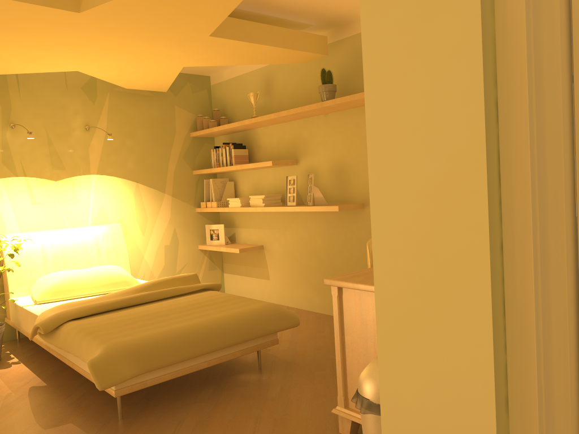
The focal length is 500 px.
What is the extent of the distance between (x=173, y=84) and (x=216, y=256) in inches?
74.4

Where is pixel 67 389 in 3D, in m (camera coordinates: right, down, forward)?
(-1.35, 1.05, 3.04)

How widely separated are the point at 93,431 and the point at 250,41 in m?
2.58

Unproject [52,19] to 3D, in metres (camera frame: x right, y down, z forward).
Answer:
(-1.32, -1.10, 2.80)

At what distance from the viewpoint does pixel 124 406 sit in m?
2.74

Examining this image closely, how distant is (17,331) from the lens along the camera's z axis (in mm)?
4114

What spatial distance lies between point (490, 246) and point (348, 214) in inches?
118

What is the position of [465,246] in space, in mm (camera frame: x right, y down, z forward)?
(414, 70, 1182)

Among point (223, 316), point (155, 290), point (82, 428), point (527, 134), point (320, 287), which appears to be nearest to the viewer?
point (527, 134)

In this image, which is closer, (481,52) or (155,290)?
(481,52)

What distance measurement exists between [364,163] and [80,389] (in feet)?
8.34

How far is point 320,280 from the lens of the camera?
14.6 ft

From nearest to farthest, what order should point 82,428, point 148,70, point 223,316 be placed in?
point 82,428, point 223,316, point 148,70

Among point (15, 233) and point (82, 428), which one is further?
point (15, 233)

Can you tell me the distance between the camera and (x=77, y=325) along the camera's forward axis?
2.85m

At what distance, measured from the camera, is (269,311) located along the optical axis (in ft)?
9.95

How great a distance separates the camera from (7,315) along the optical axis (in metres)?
4.13

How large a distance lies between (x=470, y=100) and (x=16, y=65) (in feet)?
11.8

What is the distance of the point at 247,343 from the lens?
2.96 metres

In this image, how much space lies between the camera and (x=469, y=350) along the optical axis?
1197 mm

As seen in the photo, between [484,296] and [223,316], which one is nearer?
[484,296]

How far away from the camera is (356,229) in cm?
408

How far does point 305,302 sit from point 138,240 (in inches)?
69.1
